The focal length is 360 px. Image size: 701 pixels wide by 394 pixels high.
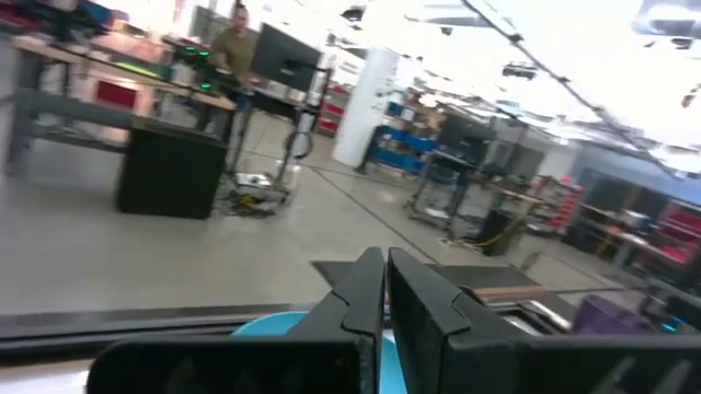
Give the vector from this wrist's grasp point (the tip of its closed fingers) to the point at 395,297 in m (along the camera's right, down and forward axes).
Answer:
(0.000, 0.005, -0.021)

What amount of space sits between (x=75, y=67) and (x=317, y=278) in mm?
1831

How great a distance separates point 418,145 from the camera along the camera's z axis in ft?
18.78

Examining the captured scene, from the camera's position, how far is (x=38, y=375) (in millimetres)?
291

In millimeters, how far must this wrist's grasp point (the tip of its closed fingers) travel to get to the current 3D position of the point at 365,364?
74

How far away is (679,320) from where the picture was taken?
0.90m

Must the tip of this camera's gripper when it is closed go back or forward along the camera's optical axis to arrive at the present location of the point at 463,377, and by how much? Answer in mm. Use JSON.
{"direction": "back", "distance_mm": 58}

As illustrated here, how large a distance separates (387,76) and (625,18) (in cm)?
307.0

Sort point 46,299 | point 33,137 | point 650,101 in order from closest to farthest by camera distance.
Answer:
point 46,299 → point 33,137 → point 650,101

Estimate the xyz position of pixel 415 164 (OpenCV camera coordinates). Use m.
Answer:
(1.012, -0.589, 5.814)

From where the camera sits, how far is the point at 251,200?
2.96 meters

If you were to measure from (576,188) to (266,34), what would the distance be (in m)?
4.55

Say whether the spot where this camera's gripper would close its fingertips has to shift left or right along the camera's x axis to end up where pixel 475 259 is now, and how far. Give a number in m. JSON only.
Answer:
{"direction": "right", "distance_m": 1.344}

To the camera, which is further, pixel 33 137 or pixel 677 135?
pixel 677 135

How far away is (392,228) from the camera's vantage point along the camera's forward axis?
12.897 ft

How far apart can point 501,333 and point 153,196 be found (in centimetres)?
248.9

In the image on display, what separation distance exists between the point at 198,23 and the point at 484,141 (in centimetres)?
363.3

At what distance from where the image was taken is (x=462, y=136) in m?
4.46

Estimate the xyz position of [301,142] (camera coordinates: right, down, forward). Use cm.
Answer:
(-49.1, -54.7, 335.3)

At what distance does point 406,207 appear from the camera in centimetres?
499.3

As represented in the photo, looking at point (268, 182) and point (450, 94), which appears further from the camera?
point (450, 94)

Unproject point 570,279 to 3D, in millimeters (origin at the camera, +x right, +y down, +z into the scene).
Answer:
(2654, 969, 4319)

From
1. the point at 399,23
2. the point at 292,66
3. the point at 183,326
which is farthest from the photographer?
the point at 399,23

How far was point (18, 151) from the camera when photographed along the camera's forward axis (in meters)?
1.99

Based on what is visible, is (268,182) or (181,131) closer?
(181,131)

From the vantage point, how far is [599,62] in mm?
4013

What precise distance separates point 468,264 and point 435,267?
57.6cm
